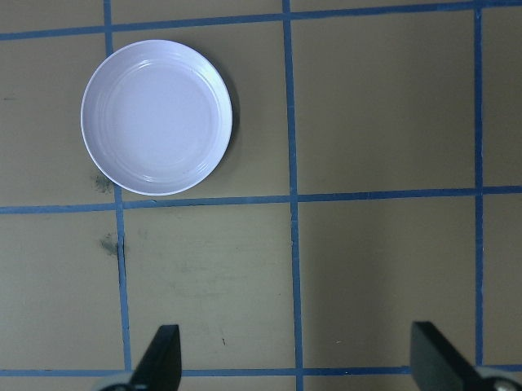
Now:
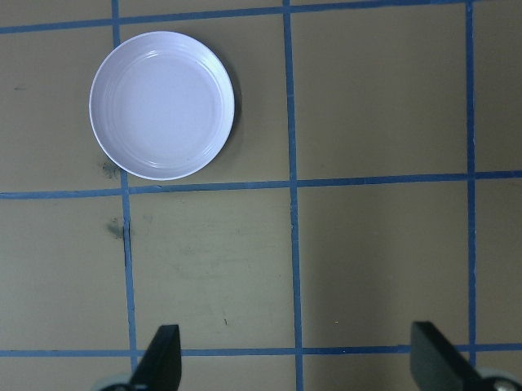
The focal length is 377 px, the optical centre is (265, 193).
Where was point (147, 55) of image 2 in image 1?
[140, 65]
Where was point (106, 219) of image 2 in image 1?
[99, 235]
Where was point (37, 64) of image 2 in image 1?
[26, 74]
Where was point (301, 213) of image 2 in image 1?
[302, 229]
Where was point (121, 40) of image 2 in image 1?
[114, 48]
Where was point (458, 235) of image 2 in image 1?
[466, 252]
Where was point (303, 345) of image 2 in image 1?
[304, 366]
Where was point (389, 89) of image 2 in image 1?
[394, 100]
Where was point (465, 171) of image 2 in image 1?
[472, 186]
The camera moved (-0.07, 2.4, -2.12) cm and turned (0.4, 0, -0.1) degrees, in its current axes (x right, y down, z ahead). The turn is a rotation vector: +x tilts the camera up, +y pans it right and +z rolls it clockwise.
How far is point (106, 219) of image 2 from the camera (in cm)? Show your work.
In image 1: (99, 235)
Lens distortion: small
With the camera's turn undone = (99, 235) rotated by (-0.4, 0, 0.1) degrees = (99, 237)
Shift in y = 237 - 219 = 18 px
Pixels from centre = 237 - 193 = 44 px
Depth = (focal length * move down - pixels from centre * move ahead) / shift = (377 * 2.4 - 44 * (-2.12)) / 18 = (904.8 - (-93.28)) / 18 = 998.08 / 18 = 55.4 cm
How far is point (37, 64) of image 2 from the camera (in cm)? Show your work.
In image 1: (26, 74)
Lens distortion: small
With the camera's turn undone = (26, 74) rotated by (-0.4, 0, 0.1) degrees = (27, 76)
Shift in y = 76 - 64 = 12 px
Pixels from centre = 76 - 193 = -117 px
Depth = (focal length * move down - pixels from centre * move ahead) / shift = (377 * 2.4 - (-117) * (-2.12)) / 12 = (904.8 - 248.04) / 12 = 656.76 / 12 = 54.7 cm
